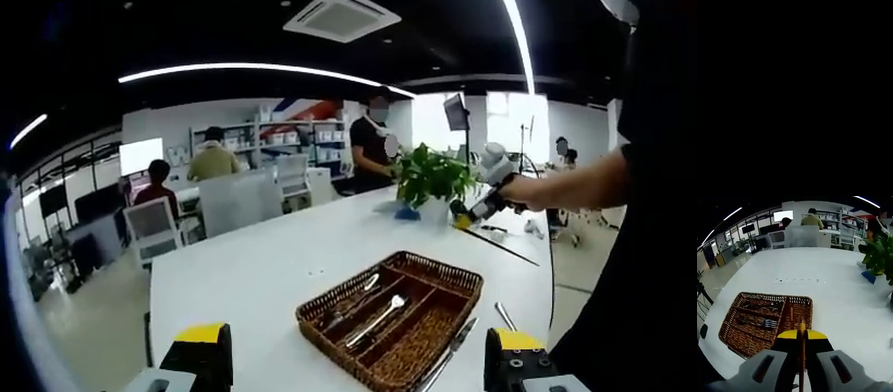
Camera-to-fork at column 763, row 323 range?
Maybe 11.5 inches.

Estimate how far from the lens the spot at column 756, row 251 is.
The camera is 147.2 inches from the spot at column 756, row 251.

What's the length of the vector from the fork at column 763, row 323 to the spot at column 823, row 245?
They're about 106.3 inches apart.

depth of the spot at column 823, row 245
88.0 inches or so.

